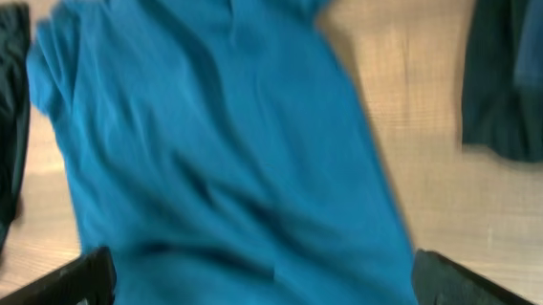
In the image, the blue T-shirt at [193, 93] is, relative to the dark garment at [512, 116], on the left.
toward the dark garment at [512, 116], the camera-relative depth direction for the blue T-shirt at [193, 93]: closer
